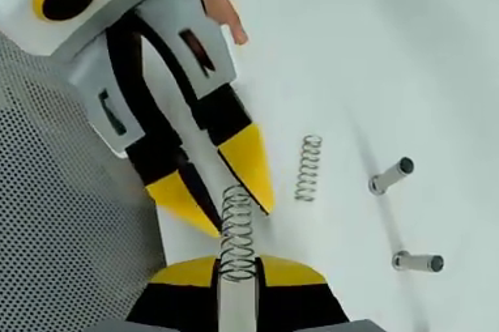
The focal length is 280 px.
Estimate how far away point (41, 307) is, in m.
0.13
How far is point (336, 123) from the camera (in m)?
0.23
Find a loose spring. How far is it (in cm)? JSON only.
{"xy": [308, 166], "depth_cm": 21.8}
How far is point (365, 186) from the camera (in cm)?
20.4
